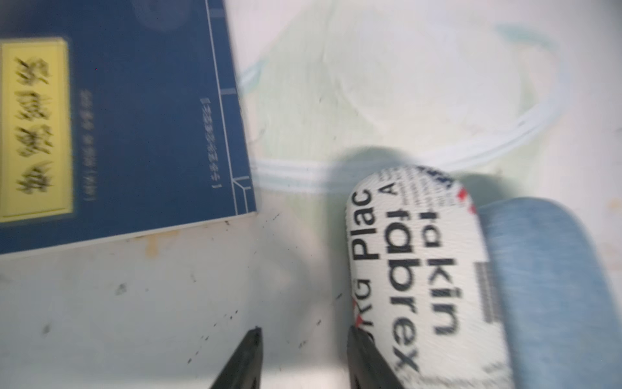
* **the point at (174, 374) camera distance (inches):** 4.2
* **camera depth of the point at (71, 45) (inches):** 4.6
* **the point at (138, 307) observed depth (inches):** 4.3
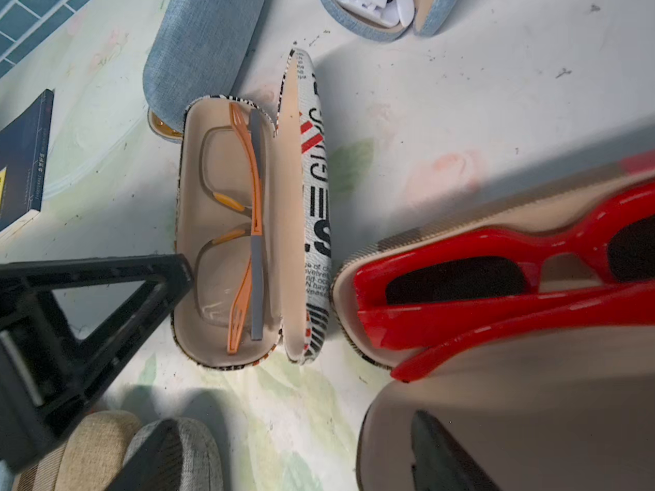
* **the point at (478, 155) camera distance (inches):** 7.1
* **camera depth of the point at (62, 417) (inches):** 4.6
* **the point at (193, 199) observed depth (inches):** 7.7
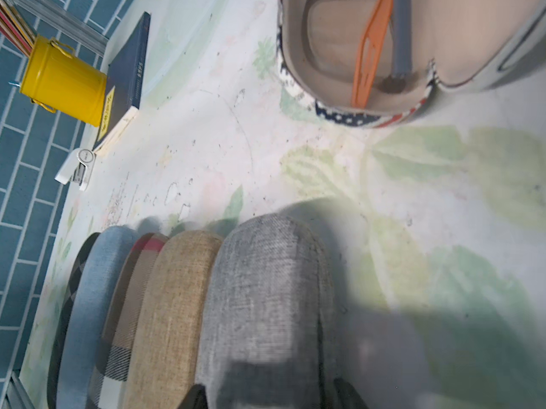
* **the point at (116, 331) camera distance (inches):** 6.9
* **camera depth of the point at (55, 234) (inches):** 25.0
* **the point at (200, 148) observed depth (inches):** 9.7
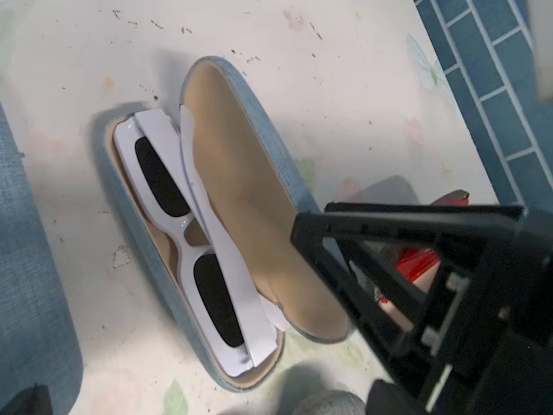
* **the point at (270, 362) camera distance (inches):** 8.2
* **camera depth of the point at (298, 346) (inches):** 10.1
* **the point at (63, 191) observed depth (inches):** 7.0
